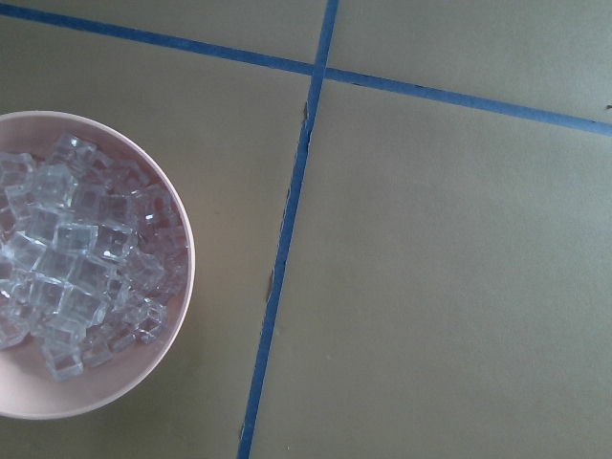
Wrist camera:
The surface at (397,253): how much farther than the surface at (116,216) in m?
0.056
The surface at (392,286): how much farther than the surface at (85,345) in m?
0.054
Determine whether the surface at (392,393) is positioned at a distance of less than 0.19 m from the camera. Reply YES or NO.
NO.
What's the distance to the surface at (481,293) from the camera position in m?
0.392
